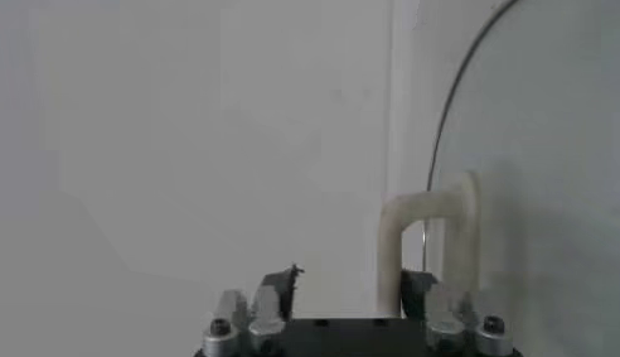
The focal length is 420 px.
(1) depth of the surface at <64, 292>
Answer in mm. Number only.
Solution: 532
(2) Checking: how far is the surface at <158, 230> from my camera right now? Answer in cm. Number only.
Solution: 53.2
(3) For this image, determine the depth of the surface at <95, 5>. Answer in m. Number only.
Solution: 0.497
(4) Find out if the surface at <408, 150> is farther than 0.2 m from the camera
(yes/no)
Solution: Yes.
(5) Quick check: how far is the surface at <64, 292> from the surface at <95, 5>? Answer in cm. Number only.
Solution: 35.5
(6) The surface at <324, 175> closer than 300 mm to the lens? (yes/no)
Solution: No.
